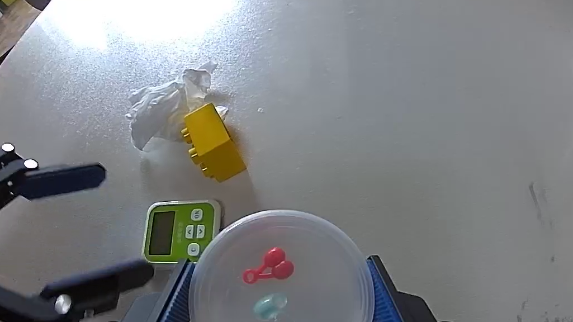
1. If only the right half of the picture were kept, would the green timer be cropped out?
yes
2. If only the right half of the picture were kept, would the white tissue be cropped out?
yes
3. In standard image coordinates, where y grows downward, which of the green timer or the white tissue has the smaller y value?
the white tissue
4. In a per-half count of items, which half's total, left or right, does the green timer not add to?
right
